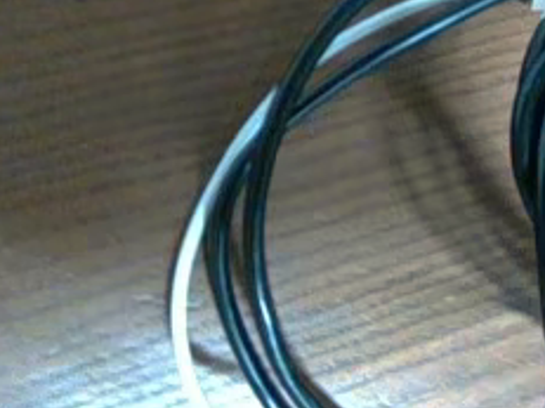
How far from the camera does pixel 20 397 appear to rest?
0.534ft

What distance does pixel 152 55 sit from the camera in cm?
16.8

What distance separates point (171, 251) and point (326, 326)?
3.9 cm

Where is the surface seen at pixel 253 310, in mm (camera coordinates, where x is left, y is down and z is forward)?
(3, 23, 168)

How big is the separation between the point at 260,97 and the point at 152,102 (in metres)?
0.023

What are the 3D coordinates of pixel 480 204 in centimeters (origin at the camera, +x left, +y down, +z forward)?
(-5.1, 0.0, 18.4)

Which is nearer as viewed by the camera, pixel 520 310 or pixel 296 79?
pixel 296 79

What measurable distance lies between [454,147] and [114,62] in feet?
0.262

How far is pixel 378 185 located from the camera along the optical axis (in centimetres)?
17.9

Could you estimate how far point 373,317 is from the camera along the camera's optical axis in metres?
0.178

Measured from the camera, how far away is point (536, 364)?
0.614ft

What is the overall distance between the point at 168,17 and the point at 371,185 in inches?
2.29

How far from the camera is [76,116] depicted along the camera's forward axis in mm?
165

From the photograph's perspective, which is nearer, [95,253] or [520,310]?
[95,253]

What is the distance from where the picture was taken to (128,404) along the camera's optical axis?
0.167 meters

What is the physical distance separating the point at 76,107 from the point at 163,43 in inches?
0.88

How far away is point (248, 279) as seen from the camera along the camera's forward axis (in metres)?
0.167

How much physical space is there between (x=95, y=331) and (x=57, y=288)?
1.2 centimetres

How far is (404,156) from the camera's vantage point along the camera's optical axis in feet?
0.591

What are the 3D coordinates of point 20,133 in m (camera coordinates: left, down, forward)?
(0.050, -0.014, 0.163)
